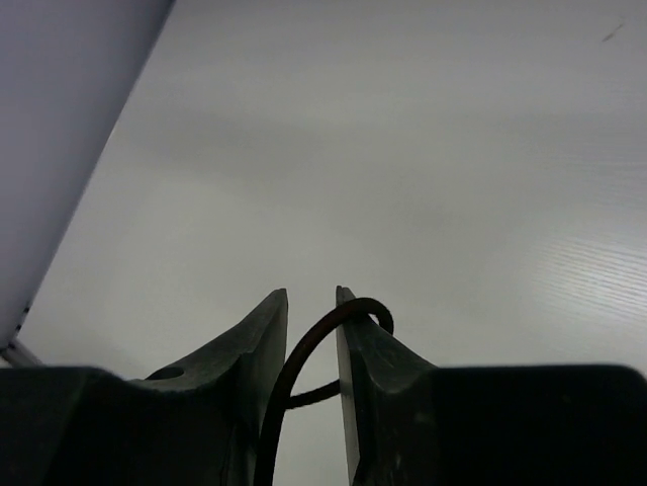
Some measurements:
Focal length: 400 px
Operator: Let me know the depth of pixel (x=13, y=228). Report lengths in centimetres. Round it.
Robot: 62 centimetres
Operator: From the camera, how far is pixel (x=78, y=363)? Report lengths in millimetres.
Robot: 501 millimetres
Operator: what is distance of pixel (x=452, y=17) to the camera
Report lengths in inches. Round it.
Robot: 16 inches
